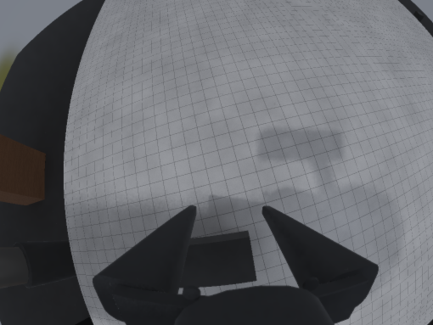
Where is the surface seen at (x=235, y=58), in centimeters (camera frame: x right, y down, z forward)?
(2.5, -14.5, 24.0)

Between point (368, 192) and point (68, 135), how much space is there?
435 millimetres

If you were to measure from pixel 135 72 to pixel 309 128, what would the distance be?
26.1 cm

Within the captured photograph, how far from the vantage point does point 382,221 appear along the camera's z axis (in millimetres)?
160

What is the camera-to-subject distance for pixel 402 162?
17.1 centimetres

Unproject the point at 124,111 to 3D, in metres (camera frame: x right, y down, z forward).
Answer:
(-0.128, -0.070, 0.243)

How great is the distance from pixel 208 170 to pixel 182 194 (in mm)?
38

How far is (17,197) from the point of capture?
935 millimetres

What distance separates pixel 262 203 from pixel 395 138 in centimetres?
21.0

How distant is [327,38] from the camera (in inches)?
9.22

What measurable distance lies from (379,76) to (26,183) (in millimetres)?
1958

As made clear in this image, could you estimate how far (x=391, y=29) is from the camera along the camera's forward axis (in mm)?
231

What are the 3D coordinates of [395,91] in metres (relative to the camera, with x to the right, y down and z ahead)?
(0.280, -0.114, 0.196)

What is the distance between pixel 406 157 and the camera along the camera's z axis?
171 millimetres

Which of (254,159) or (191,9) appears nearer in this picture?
(254,159)

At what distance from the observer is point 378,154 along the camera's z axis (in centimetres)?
18.0

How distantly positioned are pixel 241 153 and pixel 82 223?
23.0 cm

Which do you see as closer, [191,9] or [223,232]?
[223,232]

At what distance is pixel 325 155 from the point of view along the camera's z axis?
191mm

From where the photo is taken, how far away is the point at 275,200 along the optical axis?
188 millimetres
